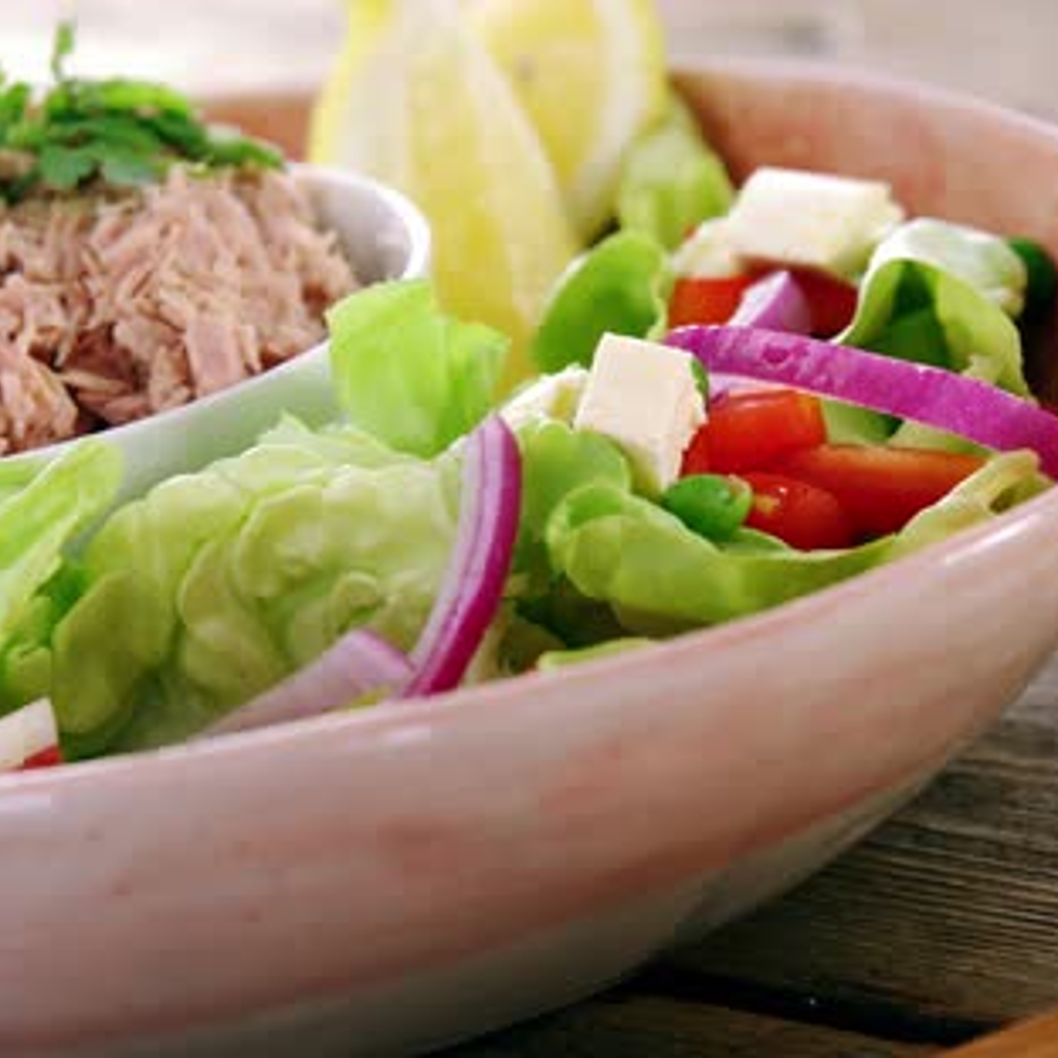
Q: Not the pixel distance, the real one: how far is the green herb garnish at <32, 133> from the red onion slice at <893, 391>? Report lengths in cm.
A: 12.7 centimetres
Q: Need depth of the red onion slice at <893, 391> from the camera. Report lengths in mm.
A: 457 millimetres
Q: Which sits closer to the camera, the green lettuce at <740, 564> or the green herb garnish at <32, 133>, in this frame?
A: The green lettuce
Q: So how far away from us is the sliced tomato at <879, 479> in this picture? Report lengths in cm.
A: 45.1 centimetres
